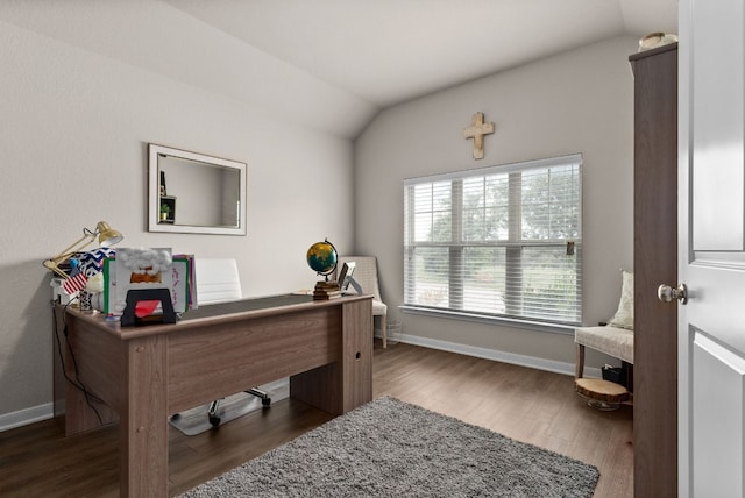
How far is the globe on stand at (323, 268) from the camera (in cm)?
231.1
